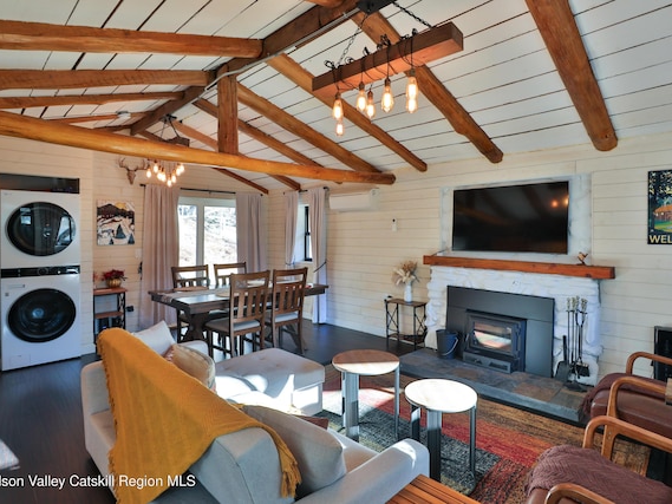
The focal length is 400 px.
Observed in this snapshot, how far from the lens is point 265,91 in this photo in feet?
13.7

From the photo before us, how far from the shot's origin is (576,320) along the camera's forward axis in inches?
142

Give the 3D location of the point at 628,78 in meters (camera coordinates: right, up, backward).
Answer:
(2.10, 1.24, -2.76)

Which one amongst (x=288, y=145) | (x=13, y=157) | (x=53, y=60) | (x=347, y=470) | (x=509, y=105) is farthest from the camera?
(x=288, y=145)

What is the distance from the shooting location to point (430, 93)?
3314mm

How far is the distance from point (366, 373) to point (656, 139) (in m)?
3.11

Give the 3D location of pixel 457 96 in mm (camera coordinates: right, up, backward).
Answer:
(1069, 1366, -3439)

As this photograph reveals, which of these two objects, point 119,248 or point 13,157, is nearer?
point 13,157

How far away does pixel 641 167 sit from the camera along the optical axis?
10.9 ft

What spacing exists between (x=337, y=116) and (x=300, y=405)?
2.00 m

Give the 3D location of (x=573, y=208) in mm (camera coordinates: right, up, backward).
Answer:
(2286, 420, -3729)

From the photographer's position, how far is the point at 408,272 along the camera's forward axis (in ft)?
16.5

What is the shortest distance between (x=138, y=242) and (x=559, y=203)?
5.49m

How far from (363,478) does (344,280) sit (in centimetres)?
467

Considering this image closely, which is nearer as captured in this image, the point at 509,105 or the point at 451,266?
the point at 509,105

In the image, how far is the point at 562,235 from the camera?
377 cm

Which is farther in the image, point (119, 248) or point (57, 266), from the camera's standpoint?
point (119, 248)

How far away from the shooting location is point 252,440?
121 centimetres

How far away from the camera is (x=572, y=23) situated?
2372 millimetres

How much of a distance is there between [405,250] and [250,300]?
7.05ft

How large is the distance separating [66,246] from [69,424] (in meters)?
2.19

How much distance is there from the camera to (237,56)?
304cm

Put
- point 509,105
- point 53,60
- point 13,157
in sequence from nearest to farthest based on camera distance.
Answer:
point 53,60, point 509,105, point 13,157
